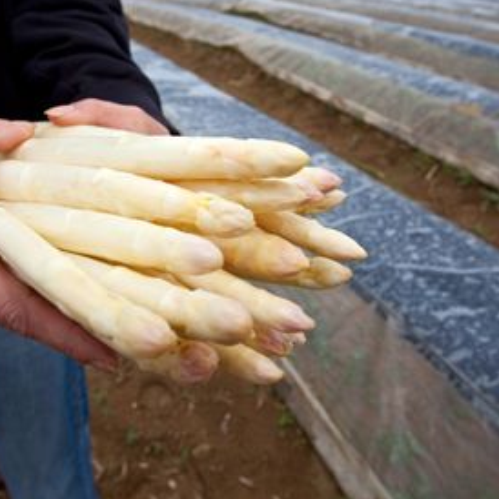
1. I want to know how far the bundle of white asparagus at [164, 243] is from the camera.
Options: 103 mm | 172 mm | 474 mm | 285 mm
285 mm
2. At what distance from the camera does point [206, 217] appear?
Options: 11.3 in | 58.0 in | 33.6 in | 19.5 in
11.3 in
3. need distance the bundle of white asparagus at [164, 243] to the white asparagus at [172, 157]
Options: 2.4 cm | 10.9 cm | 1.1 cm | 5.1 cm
5.1 cm
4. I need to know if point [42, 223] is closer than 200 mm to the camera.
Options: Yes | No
No
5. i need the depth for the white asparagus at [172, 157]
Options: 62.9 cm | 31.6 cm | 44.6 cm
31.6 cm
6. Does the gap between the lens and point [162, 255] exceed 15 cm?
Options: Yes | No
Yes
